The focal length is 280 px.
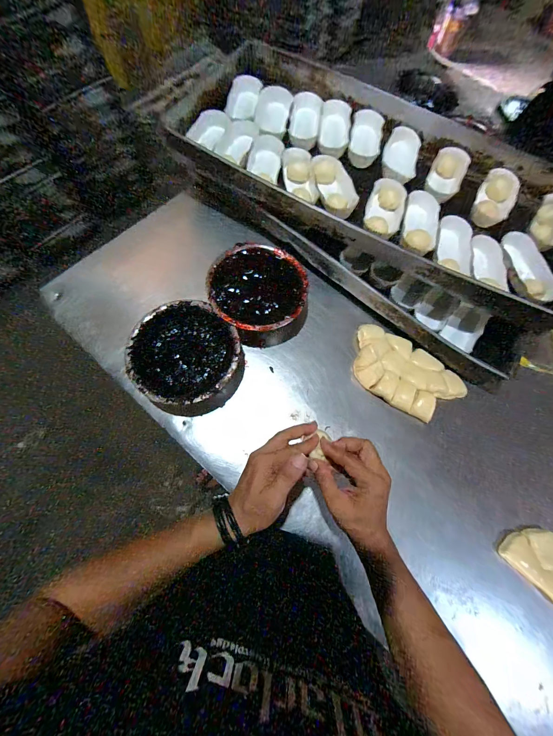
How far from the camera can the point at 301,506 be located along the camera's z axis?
462 mm

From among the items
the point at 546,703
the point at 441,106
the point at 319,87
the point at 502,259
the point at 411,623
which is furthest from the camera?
the point at 441,106

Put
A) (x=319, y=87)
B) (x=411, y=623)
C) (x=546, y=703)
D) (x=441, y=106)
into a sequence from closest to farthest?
(x=411, y=623), (x=546, y=703), (x=319, y=87), (x=441, y=106)

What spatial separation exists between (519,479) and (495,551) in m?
0.143

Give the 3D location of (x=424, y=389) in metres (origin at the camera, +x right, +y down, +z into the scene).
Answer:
(0.274, 0.039, 0.525)

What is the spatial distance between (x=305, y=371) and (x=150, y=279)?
42.7 cm

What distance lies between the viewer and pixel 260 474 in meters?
0.318

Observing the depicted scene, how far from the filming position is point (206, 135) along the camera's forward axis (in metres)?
0.580

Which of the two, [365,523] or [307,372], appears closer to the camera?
[365,523]

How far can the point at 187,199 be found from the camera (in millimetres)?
639

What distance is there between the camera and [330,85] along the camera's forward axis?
2.095 ft

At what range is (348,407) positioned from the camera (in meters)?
0.527

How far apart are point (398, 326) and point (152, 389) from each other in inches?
18.46

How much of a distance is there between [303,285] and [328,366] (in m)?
0.159

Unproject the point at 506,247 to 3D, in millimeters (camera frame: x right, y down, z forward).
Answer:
(466, -244, 575)

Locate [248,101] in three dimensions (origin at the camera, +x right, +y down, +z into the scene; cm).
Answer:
(-6.2, -59.5, 63.3)

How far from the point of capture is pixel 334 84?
25.09 inches

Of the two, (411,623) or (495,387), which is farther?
(495,387)

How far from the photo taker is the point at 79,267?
22.30 inches

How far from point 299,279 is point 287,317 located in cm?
7.9

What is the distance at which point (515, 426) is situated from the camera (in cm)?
53.1

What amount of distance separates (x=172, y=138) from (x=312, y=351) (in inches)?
19.66

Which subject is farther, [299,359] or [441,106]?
[441,106]
